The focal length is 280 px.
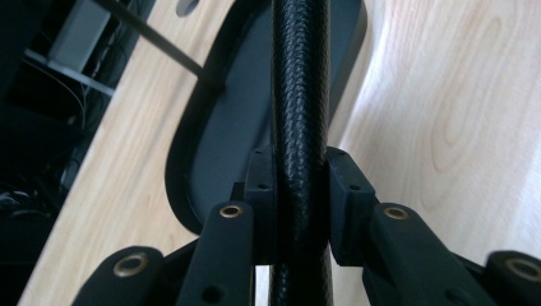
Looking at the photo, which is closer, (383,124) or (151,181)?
(383,124)

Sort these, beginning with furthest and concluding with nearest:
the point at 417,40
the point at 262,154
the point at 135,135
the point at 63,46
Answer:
1. the point at 63,46
2. the point at 135,135
3. the point at 417,40
4. the point at 262,154

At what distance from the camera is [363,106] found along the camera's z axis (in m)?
0.241

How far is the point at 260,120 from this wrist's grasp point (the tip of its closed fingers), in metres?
0.182

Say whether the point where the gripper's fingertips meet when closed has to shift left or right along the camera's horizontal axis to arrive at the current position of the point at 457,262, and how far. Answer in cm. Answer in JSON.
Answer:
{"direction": "right", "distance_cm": 2.7}

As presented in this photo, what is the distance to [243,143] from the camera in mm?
292

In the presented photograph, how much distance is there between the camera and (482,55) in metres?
0.207

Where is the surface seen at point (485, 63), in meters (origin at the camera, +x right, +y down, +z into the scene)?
(0.160, -0.067, 0.204)

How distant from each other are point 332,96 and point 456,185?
11.4 centimetres

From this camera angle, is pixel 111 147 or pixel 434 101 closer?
pixel 434 101

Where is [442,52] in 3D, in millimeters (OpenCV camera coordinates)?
(138, -81, 221)

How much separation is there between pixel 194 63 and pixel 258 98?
74 mm

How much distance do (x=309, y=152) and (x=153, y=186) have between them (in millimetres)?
296

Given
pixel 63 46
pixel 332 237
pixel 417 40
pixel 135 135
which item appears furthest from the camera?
pixel 63 46

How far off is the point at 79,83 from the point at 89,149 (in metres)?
1.358

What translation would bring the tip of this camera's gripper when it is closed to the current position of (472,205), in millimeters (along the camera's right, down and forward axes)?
(128, 28, 73)

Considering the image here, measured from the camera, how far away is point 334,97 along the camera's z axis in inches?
9.45

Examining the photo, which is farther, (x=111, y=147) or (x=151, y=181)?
(x=111, y=147)

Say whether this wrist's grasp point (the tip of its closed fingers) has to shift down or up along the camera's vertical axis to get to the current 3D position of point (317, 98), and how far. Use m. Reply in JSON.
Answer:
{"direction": "up", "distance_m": 0.026}

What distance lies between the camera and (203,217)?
0.945ft

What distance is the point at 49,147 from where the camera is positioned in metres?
1.416

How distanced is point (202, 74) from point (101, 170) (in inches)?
9.13

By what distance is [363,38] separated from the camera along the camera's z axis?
25.4cm

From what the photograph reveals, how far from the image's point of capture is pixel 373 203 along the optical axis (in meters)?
0.077

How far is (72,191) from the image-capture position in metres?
0.424

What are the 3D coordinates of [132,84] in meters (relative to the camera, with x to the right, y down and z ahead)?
(-0.212, -0.105, 0.422)

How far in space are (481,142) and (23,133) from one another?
172.5cm
